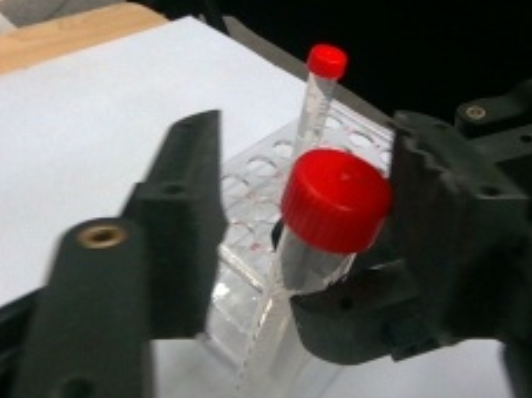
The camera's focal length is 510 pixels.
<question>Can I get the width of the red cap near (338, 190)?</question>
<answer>2.0 cm</answer>
